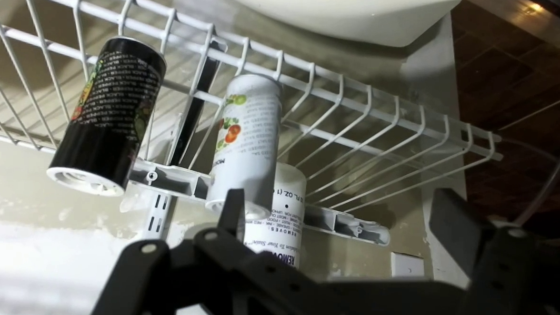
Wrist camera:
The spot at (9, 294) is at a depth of 15.8 inches.
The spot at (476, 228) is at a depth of 5.0 inches.
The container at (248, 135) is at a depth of 8.5 inches.
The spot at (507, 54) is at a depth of 64.5 inches.
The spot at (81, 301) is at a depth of 16.8 inches.
